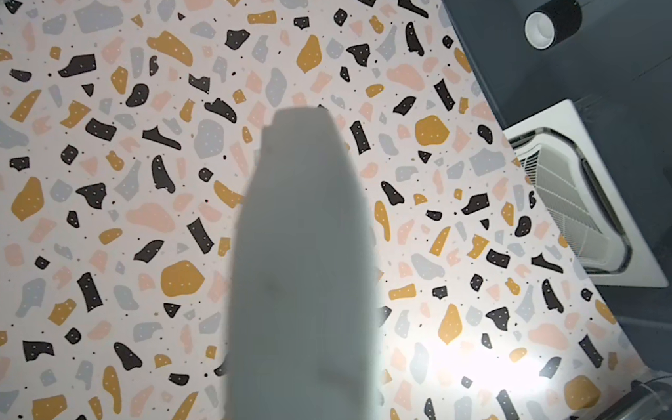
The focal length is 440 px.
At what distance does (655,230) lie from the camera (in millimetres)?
2296

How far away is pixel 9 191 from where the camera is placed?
23.86 inches

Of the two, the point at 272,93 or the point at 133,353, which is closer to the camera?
the point at 133,353

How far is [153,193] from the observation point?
665mm

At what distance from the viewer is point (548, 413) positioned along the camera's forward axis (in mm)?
792

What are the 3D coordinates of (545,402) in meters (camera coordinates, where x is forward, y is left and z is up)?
(0.795, -0.350, -0.309)

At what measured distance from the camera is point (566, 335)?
2.709 feet

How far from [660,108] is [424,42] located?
7.935 ft

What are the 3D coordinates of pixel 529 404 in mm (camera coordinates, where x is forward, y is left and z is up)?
(789, -323, -311)

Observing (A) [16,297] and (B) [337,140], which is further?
(A) [16,297]

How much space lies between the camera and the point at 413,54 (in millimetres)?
819

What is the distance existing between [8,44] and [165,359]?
19.84 inches

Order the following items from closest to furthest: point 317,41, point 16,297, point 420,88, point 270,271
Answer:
point 270,271, point 16,297, point 317,41, point 420,88

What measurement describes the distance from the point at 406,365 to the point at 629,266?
6.730 ft

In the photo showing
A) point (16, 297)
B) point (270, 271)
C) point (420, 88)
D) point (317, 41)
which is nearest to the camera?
point (270, 271)

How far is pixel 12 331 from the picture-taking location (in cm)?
58.9

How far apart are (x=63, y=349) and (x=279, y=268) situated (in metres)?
0.698

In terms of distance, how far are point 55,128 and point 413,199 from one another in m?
0.590

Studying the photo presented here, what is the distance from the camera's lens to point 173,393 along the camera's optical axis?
0.643 metres

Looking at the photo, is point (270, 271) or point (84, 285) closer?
point (270, 271)

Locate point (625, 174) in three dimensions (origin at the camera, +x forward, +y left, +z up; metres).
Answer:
(2.276, -1.356, 0.156)

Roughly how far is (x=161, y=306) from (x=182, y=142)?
9.58 inches

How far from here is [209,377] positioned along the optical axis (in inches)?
26.01
